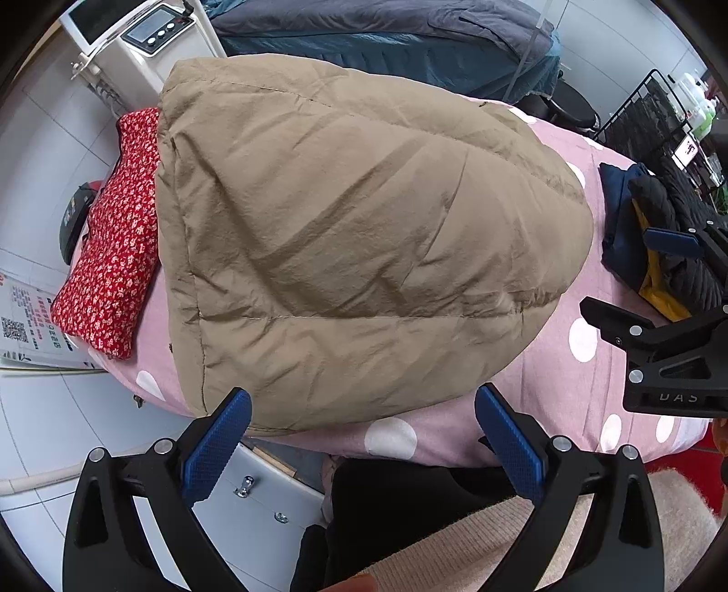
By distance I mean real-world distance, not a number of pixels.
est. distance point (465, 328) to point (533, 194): 4.6 inches
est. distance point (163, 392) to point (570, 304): 26.5 inches
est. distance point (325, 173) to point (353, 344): 3.8 inches
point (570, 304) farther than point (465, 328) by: 6.9 inches
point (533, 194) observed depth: 6.9 inches
